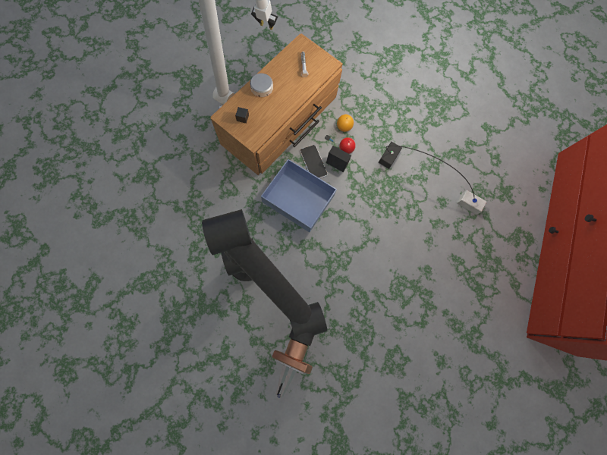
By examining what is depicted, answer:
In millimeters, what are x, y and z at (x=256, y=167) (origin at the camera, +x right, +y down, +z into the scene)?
(-185, -239, 1335)

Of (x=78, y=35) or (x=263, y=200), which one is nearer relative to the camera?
(x=263, y=200)

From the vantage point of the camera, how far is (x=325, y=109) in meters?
1.508

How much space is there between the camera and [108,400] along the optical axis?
3.840ft

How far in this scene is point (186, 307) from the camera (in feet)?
4.140

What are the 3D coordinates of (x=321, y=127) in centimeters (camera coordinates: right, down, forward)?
(7.8, -43.9, 148.3)

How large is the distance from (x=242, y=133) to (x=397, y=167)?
2.207ft

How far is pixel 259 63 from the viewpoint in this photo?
1553mm

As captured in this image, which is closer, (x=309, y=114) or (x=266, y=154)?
(x=266, y=154)

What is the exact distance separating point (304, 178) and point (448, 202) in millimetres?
617

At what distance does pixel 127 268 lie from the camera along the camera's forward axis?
4.222 ft

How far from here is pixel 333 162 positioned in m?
1.402

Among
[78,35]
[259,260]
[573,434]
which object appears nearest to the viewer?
[259,260]

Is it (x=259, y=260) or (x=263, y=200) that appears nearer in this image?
(x=259, y=260)

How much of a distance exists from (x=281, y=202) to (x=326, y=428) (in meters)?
0.850

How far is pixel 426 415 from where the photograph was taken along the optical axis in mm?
1209

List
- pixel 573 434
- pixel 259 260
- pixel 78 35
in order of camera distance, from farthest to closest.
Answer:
pixel 78 35 → pixel 573 434 → pixel 259 260

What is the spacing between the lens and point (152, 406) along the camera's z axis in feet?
3.847

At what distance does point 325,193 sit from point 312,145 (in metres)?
0.225

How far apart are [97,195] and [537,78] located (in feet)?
6.713

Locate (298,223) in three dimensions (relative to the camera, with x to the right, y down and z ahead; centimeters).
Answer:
(-2.0, -1.7, 133.5)

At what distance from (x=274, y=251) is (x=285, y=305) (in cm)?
32.8

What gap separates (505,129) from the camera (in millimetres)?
1529
